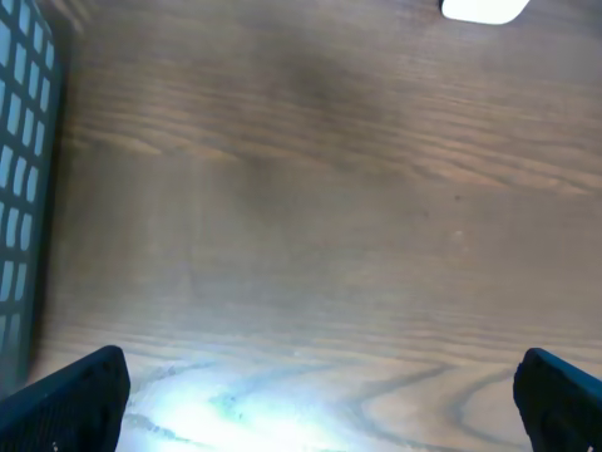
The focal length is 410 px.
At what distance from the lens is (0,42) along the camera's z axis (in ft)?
0.83

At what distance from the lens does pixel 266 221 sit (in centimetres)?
38.2

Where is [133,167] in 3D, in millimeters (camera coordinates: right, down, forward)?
(-152, -53, 377)

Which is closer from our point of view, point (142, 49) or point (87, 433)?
point (87, 433)

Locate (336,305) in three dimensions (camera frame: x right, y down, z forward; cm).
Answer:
(3.3, 7.4, 37.6)

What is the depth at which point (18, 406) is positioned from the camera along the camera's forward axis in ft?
0.23

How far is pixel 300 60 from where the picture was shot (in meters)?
0.41

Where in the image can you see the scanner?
[485,9]

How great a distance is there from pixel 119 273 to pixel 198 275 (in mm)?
67

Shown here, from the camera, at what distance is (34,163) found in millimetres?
313

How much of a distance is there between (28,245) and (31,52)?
140 mm

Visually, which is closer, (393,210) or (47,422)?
(47,422)

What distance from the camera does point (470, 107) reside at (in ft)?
1.39

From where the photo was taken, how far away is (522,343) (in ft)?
1.28

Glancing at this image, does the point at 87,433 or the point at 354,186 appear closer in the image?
the point at 87,433

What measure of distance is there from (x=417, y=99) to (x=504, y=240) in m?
0.17

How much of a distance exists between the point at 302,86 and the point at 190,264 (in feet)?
0.67

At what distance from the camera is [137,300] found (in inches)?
14.14
